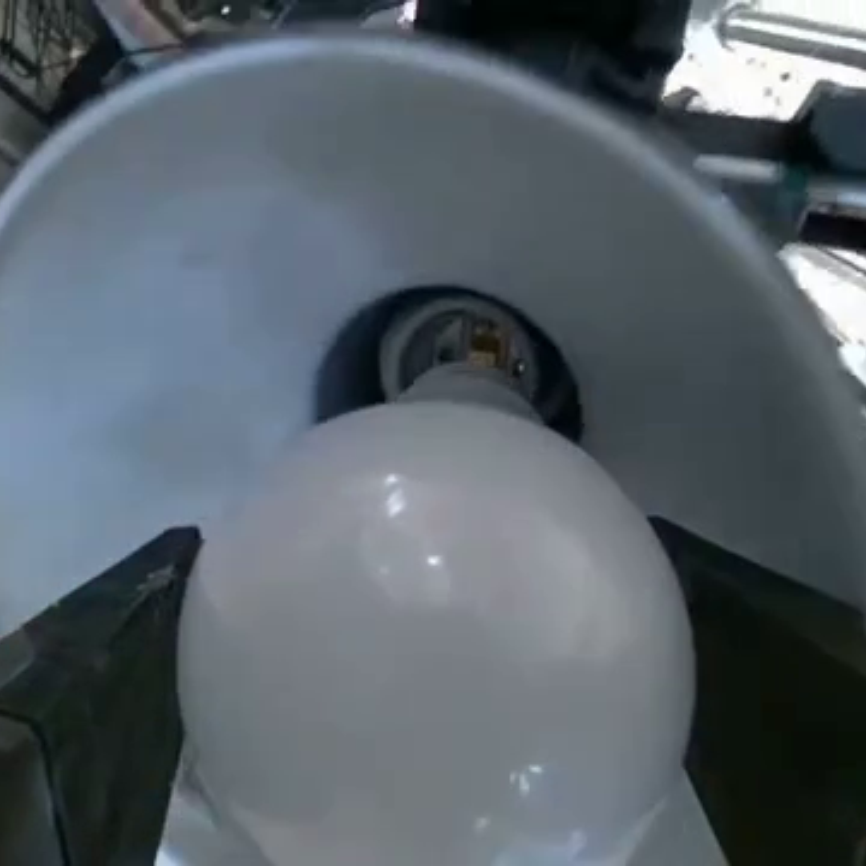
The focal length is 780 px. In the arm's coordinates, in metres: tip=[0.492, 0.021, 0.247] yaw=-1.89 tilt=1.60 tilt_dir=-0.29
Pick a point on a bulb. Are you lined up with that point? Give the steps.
Bulb: at (436, 674)
Where the gripper would land, going straight down: (411, 559)
Error right in the image: about -0.003 m
Error up in the image: about -0.032 m
Image right, in the arm's axes = (cos(yaw), sin(yaw)) = (cos(-1.89), sin(-1.89)) = (-0.314, -0.949)
Image up, in the arm's axes = (-sin(yaw), cos(yaw)) = (0.949, -0.314)
Move = error right * image right + error up * image up = -0.003 * (-0.314, -0.949) + (-0.032) * (0.949, -0.314) = (-0.029, 0.013) m
New position = tip + move = (0.492, 0.021) + (-0.029, 0.013) = (0.463, 0.034) m
Length of the move = sqrt((-0.029)^2 + 0.013^2) = 0.032 m
Lined up (within 0.02 m)? 0.032 >= 0.02, so no
